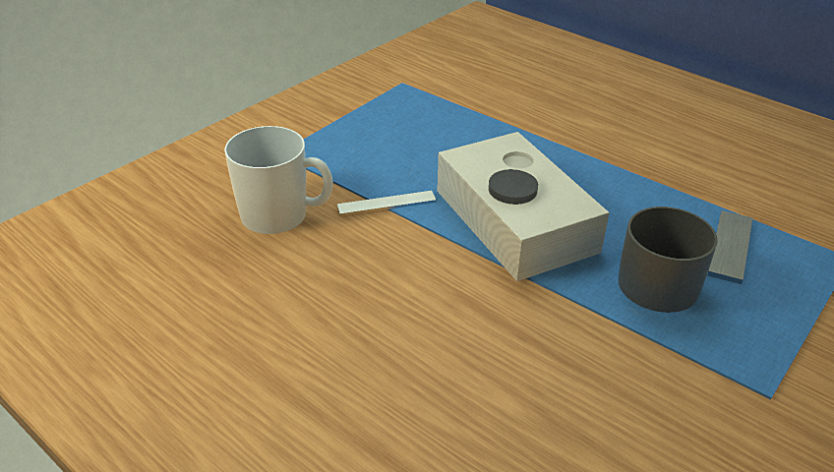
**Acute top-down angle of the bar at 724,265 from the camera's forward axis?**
approximately 23°

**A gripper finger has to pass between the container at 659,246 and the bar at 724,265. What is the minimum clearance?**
approximately 0.6 inches

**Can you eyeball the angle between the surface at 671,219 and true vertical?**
approximately 0°

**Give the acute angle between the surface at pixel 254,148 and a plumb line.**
approximately 2°

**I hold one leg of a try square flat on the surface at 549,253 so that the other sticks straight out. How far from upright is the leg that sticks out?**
approximately 90°

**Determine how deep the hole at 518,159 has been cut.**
approximately 0.2 inches

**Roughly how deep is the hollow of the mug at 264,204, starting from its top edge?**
approximately 3.3 inches

